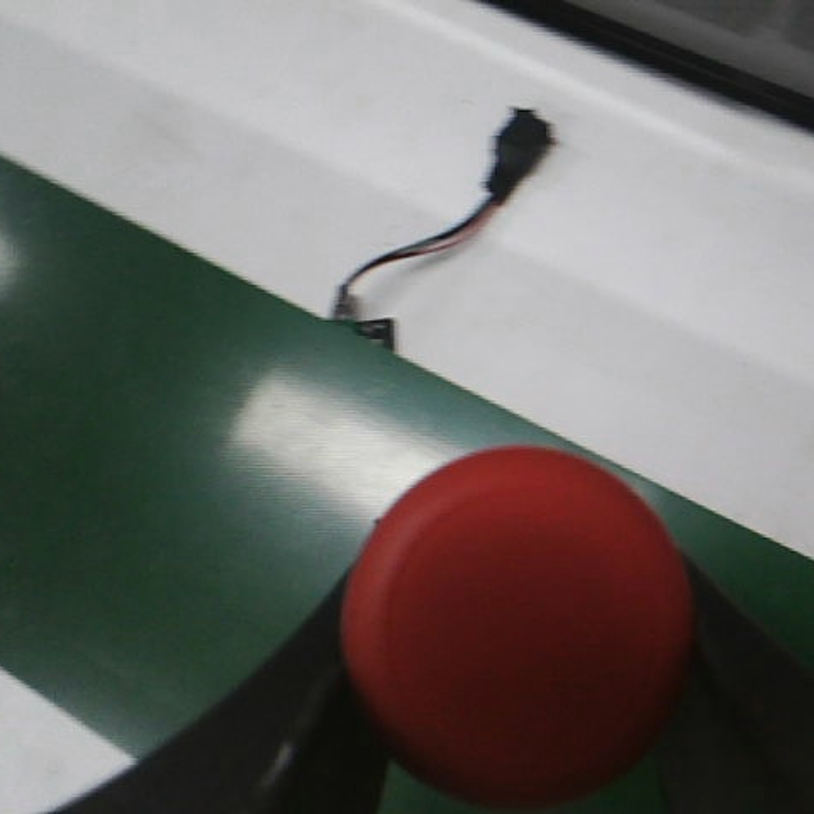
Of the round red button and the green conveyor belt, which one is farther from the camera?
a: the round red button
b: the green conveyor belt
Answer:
b
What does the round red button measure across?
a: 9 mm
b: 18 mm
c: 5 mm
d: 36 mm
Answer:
d
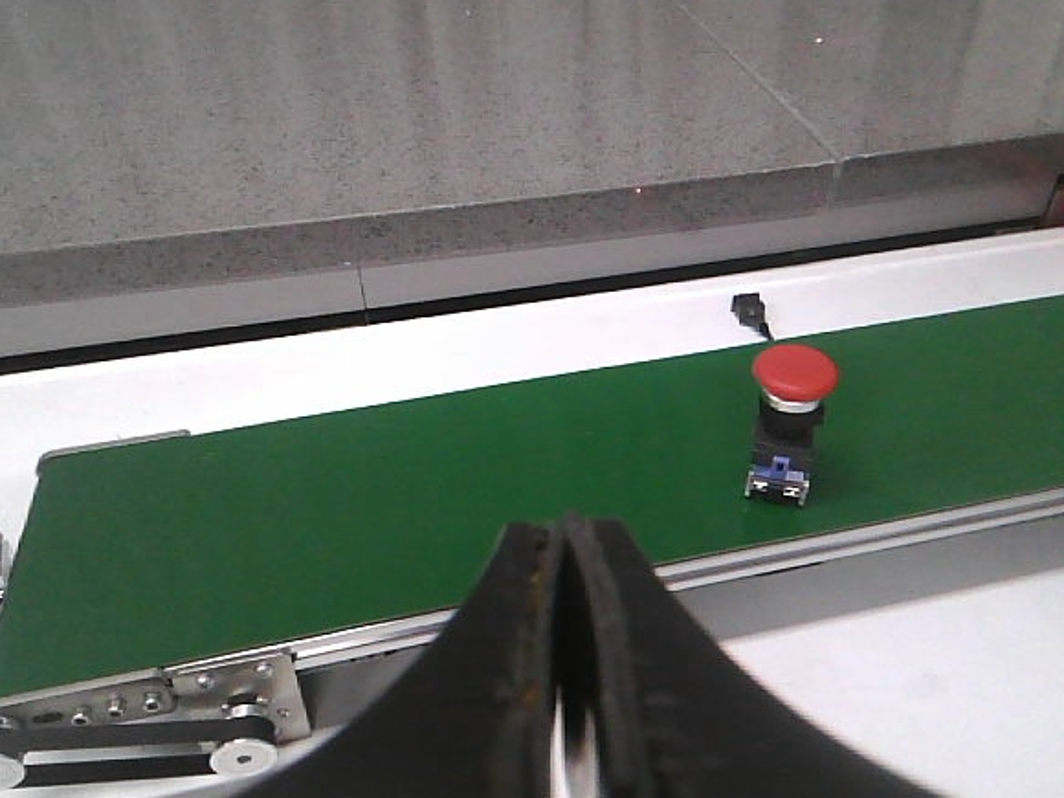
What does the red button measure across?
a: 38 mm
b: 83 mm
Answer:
a
